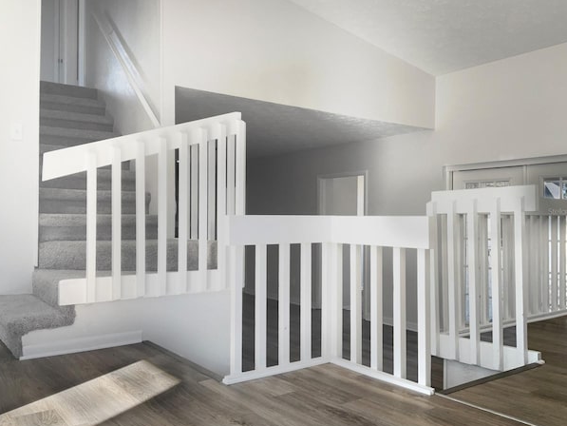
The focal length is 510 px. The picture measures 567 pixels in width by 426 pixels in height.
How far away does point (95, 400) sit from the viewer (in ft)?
6.59

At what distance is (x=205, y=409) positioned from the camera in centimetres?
191

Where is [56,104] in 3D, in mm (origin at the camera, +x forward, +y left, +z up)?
(5025, 2238, 1073)

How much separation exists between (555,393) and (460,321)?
3.83 feet

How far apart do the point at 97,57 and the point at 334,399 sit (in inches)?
199

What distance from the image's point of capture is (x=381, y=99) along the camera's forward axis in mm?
5194

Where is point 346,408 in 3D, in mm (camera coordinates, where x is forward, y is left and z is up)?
(1924, -235, -733)

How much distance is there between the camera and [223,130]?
3.21 meters

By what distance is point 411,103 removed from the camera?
18.0 ft

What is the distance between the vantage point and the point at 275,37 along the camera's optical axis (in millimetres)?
4373

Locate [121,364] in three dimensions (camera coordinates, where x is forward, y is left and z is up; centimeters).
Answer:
(253, 80, -75)

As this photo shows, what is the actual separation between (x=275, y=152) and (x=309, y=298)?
5.41m

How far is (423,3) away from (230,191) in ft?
7.63

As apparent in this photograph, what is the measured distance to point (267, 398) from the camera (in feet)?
6.61

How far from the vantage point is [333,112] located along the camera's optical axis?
480cm

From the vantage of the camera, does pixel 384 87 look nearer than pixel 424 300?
No

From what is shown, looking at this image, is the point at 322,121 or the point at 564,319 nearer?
the point at 564,319

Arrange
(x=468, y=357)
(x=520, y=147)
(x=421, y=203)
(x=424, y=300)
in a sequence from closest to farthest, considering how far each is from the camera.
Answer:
(x=424, y=300) → (x=468, y=357) → (x=520, y=147) → (x=421, y=203)

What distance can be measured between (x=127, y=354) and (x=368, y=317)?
4.27 metres

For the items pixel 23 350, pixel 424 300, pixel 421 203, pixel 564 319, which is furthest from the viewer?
pixel 421 203

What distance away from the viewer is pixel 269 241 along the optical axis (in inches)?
90.7

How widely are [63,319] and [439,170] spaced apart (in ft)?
14.0

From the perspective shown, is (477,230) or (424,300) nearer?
(424,300)
